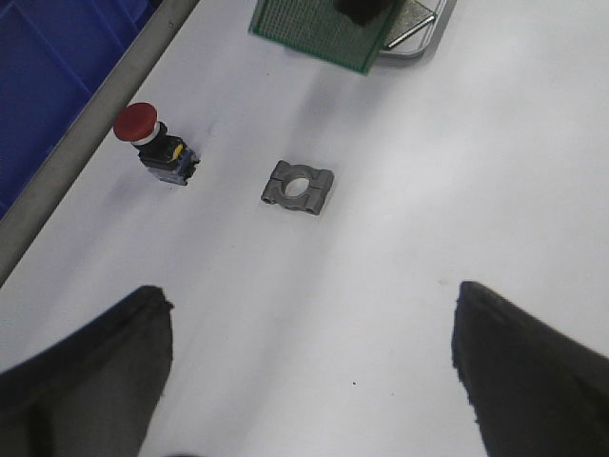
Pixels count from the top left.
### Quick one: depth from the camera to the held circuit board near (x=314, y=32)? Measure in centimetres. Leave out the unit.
30.9

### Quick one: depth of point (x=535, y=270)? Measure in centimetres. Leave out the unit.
30.4

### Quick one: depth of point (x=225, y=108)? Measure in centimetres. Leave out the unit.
46.9

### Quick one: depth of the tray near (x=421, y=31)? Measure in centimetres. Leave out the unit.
43.7

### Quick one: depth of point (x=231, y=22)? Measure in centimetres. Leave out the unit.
53.7

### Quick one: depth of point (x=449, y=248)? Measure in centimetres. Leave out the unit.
32.8

